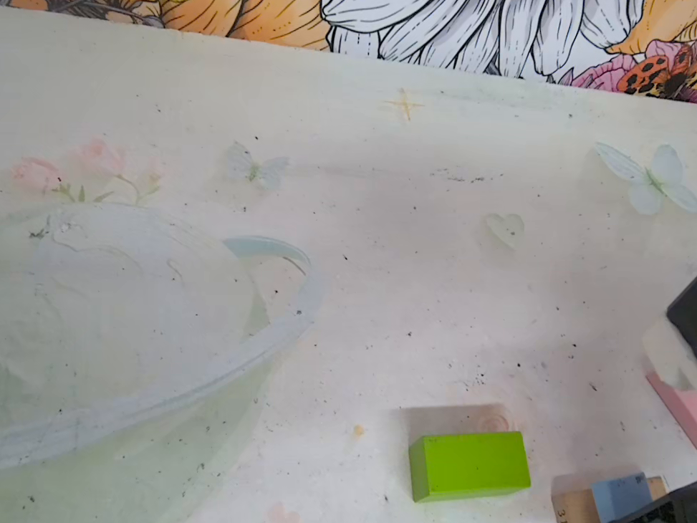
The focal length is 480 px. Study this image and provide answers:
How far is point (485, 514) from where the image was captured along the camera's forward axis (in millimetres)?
263

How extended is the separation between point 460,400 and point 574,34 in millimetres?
367

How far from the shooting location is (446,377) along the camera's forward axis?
30.3 cm

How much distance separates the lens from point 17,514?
238mm

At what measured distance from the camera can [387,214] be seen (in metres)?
0.362

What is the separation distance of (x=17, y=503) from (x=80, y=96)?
0.811 ft

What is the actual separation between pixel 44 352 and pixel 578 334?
334mm

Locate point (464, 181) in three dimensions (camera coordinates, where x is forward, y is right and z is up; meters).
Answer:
(0.393, 0.097, 0.061)

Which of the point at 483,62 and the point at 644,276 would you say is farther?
the point at 483,62

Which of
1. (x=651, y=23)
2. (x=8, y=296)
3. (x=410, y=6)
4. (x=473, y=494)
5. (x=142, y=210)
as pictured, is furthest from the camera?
(x=651, y=23)

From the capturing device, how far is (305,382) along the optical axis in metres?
0.288

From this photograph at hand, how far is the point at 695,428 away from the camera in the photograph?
0.301 metres

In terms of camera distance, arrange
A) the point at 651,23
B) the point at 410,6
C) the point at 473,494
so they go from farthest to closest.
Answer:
the point at 651,23 → the point at 410,6 → the point at 473,494

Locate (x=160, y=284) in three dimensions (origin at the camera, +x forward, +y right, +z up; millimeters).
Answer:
(307, -108, -14)

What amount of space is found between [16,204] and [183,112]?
0.118 metres

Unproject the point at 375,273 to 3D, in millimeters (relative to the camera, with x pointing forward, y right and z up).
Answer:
(335, 20, -8)

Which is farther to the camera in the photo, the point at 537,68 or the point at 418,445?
the point at 537,68

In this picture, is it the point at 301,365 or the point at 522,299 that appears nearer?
the point at 301,365

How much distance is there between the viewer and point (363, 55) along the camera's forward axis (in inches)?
18.30

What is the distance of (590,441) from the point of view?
0.966 feet

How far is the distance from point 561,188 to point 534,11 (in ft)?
0.515

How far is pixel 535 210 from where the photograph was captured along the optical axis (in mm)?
391

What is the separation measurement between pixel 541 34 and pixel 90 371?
0.453m
